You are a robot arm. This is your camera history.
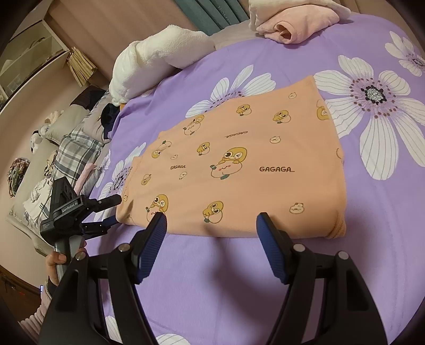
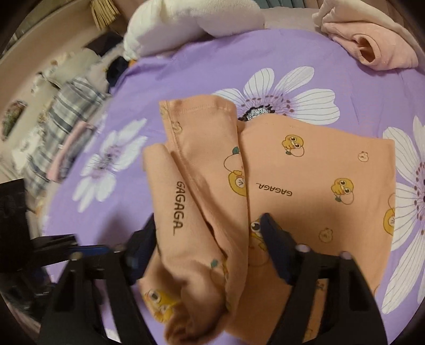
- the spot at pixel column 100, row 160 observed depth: 33.8 cm
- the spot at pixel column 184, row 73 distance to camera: 35.2 cm
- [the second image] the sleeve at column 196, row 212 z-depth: 11.0 cm
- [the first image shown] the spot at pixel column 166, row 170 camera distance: 26.2 cm
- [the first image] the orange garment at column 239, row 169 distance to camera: 17.6 cm
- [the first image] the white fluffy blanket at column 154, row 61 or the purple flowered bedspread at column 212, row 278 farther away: the white fluffy blanket
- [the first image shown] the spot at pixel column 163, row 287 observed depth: 15.3 cm
